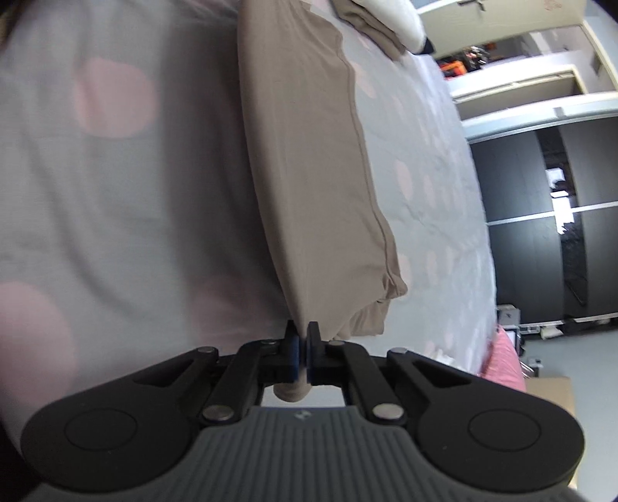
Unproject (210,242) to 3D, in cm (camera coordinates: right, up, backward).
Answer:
(-6.5, 1.3, -19.2)

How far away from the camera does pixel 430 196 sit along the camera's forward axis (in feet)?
1.89

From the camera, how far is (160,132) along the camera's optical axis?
16.7cm

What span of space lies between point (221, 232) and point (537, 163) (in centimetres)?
265.3

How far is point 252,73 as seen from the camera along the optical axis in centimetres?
14.4

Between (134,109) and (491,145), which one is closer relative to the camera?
(134,109)

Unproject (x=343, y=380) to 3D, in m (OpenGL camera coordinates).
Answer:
(0.013, -0.039, -0.089)

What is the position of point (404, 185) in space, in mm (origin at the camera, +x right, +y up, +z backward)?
(172, 130, -469)

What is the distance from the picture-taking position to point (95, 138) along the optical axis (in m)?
0.13

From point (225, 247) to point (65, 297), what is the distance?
0.381 ft

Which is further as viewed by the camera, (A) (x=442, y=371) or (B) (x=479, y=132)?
(B) (x=479, y=132)

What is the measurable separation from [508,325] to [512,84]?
3.12 metres

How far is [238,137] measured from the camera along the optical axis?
0.707 ft

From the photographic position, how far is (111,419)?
0.05m

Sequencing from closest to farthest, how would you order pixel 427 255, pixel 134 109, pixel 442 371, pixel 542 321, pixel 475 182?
pixel 442 371, pixel 134 109, pixel 427 255, pixel 475 182, pixel 542 321

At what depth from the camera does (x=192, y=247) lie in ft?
0.60

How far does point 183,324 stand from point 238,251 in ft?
0.22

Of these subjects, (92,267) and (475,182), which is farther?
(475,182)

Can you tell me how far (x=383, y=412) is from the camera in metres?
0.06

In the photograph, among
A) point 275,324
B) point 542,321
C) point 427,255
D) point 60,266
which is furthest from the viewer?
point 542,321

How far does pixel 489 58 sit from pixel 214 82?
5031 millimetres

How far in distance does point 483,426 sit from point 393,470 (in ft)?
0.08

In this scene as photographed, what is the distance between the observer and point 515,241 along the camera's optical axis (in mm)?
1979
